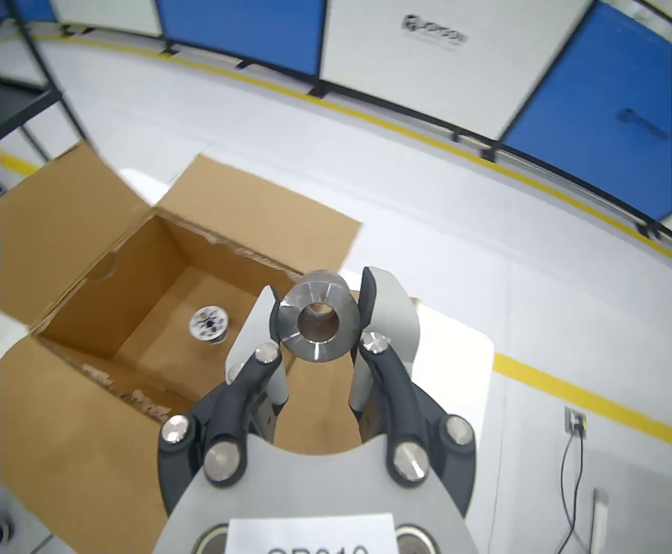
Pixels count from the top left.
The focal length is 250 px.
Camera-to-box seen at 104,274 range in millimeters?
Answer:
roughly 345 mm
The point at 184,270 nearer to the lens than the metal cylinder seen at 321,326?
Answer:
no
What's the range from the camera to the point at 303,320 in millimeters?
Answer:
roughly 117 mm
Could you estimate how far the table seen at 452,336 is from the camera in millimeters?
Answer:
roughly 519 mm
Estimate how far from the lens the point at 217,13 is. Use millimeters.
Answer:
roughly 1874 mm
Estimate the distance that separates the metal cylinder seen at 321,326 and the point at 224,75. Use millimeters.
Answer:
roughly 2753 mm
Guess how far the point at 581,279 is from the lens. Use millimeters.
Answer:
roughly 1496 mm
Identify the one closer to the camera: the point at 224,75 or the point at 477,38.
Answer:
the point at 477,38
